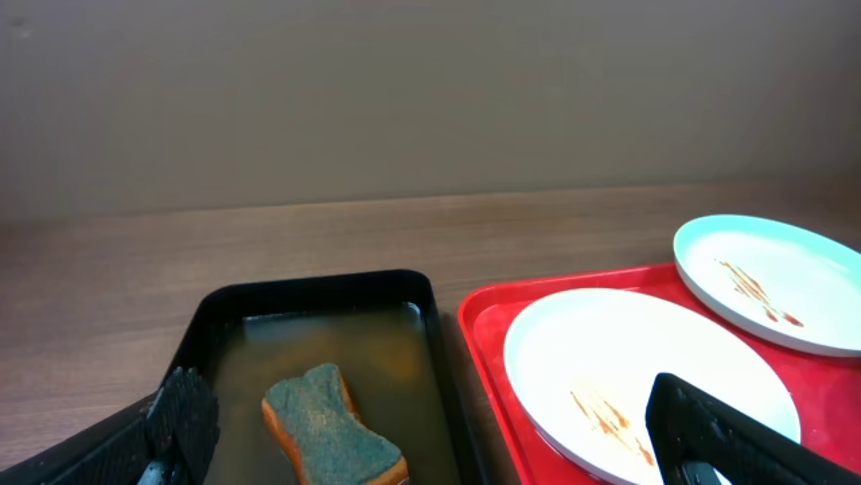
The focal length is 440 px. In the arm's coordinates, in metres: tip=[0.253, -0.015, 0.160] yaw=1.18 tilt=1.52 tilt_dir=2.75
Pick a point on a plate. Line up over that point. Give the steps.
Plate: at (596, 337)
Going straight down, the gripper lands: below the picture
Error right in the picture ≈ 0.135 m
Error up in the picture ≈ 0.205 m
Picture right, in the arm's axes = (cos(yaw), sin(yaw)) = (cos(1.18), sin(1.18)) = (0.381, 0.925)
Picture up, in the arm's axes = (-sin(yaw), cos(yaw)) = (-0.925, 0.381)
Move = error right × picture right + error up × picture up = 0.135 × (0.381, 0.925) + 0.205 × (-0.925, 0.381) = (-0.138, 0.203) m
Goal = tip + move = (0.253, -0.015) + (-0.138, 0.203) = (0.115, 0.188) m
Length of the move = √((-0.138)² + 0.203²) = 0.245 m
Lined up already (within 0.02 m)? 0.245 ≥ 0.02, so no
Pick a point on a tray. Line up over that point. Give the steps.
Tray: at (821, 377)
Going straight down, the gripper lands: below the picture
Error right in the picture ≈ 0.290 m
Error up in the picture ≈ 0.165 m
Picture right, in the arm's axes = (cos(yaw), sin(yaw)) = (cos(1.18), sin(1.18)) = (0.381, 0.925)
Picture up, in the arm's axes = (-sin(yaw), cos(yaw)) = (-0.925, 0.381)
Move = error right × picture right + error up × picture up = 0.290 × (0.381, 0.925) + 0.165 × (-0.925, 0.381) = (-0.042, 0.331) m
Goal = tip + move = (0.253, -0.015) + (-0.042, 0.331) = (0.211, 0.316) m
Length of the move = √((-0.042)² + 0.331²) = 0.334 m
Lined up already (within 0.02 m)? 0.334 ≥ 0.02, so no
